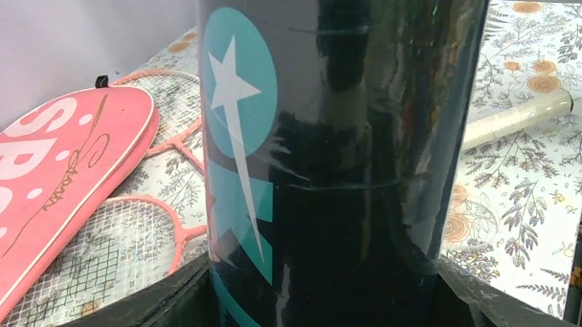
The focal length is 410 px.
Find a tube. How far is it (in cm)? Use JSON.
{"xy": [340, 52], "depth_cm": 7.1}
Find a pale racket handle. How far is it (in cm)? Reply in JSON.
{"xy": [546, 107], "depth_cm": 43.0}
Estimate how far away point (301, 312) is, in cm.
9.3
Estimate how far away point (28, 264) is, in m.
0.40
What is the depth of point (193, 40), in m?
0.76
